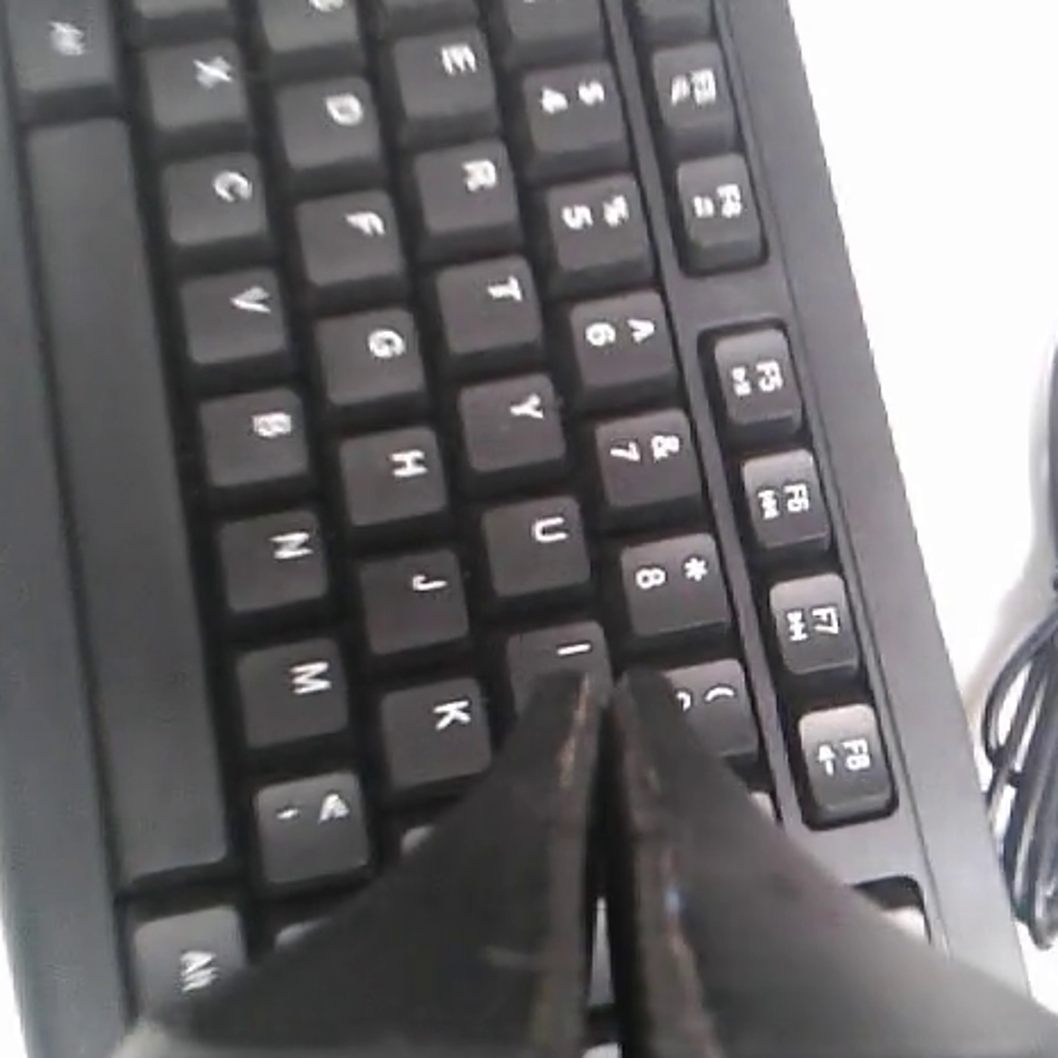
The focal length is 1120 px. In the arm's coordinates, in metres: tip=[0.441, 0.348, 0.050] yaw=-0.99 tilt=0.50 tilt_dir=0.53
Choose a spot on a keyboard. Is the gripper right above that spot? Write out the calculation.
Keyboard: at (398, 353)
Going straight down, the gripper lands at: (587, 772)
Offset right in the picture: about -0.030 m
Offset up in the picture: about 0.062 m
Picture right, in the arm's axes = (cos(yaw), sin(yaw)) = (cos(-0.99), sin(-0.99)) = (0.549, -0.836)
Picture up, in the arm's axes = (-sin(yaw), cos(yaw)) = (0.836, 0.549)
Move = offset right * picture right + offset up * picture up = -0.030 * (0.549, -0.836) + 0.062 * (0.836, 0.549) = (0.035, 0.059) m
Target = tip + move = (0.441, 0.348) + (0.035, 0.059) = (0.476, 0.407) m
Length of the move = sqrt(0.035^2 + 0.059^2) = 0.069 m
Lined up (within 0.02 m)? 0.069 >= 0.02, so no
